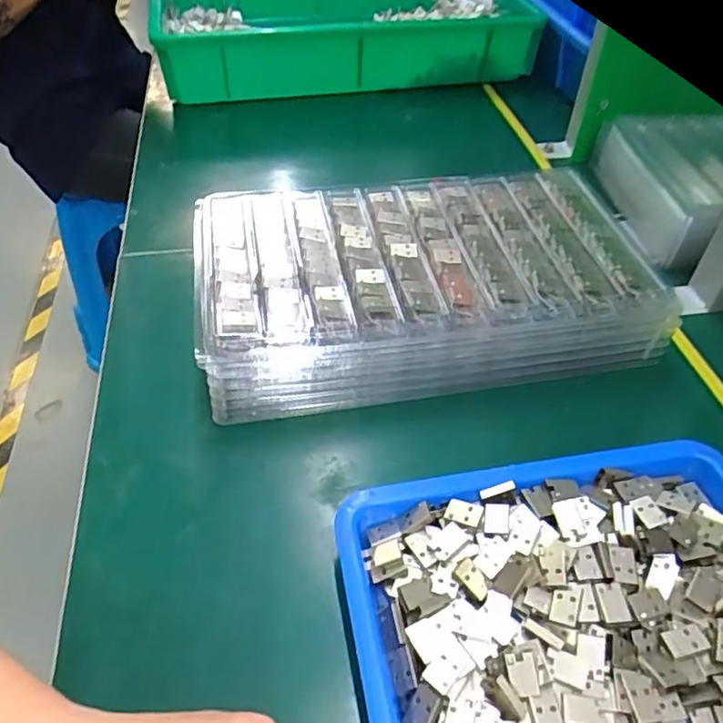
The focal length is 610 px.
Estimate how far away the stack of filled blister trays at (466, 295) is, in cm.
42.1
